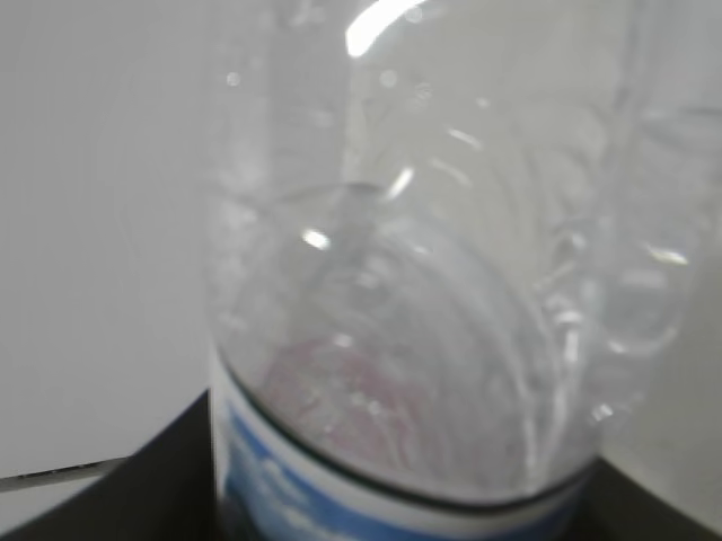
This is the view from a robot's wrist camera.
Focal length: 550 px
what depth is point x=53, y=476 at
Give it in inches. Its depth is about 12.4 inches.
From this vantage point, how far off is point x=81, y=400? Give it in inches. It's about 12.7 inches away.
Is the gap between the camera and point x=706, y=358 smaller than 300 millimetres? Yes.
